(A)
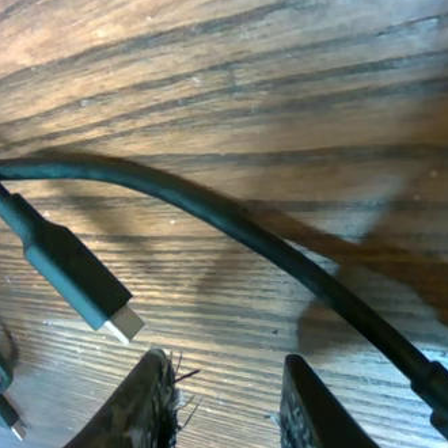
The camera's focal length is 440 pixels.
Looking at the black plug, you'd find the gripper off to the right in this shot.
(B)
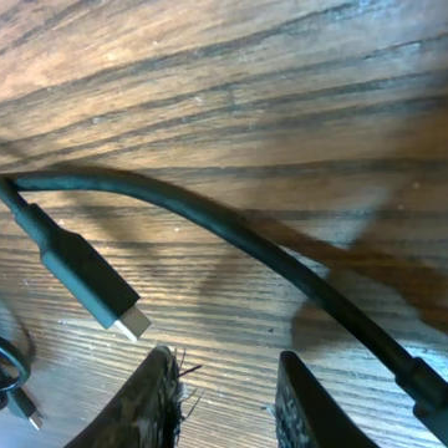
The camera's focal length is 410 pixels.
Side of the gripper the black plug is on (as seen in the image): left
